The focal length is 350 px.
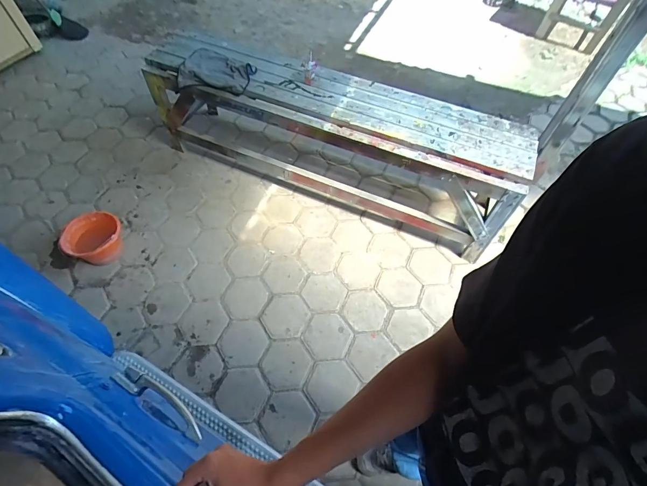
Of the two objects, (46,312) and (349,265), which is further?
(349,265)

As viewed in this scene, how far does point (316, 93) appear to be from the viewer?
1.529m

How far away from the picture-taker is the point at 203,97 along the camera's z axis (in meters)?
1.644

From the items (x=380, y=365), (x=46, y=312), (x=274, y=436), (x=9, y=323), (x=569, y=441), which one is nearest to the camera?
(x=569, y=441)

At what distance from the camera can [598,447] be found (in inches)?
9.28

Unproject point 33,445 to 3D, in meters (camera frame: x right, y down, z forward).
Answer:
(-0.352, 0.246, 0.422)

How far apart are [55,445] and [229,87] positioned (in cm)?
144.3

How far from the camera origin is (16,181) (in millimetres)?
1818

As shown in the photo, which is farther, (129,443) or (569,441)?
(129,443)

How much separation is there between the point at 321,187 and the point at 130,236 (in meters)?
0.982

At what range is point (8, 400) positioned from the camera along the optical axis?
0.398m

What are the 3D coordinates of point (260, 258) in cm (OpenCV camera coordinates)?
(-30.3, 7.4, 166.3)

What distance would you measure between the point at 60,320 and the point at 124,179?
112.7cm

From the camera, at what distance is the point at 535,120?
6.617 ft

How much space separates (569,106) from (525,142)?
17.25 inches

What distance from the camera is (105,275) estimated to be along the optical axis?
1600 millimetres

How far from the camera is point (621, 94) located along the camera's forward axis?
2.128 meters

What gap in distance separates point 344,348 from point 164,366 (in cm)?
72.5

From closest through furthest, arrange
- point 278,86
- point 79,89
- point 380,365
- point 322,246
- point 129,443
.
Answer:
point 129,443
point 380,365
point 278,86
point 322,246
point 79,89

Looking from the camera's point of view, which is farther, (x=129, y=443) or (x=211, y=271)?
(x=211, y=271)

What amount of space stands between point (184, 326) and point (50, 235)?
83.3 cm

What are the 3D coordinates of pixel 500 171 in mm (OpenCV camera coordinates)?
(658, -267, 1291)

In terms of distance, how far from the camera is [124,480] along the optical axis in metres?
0.426
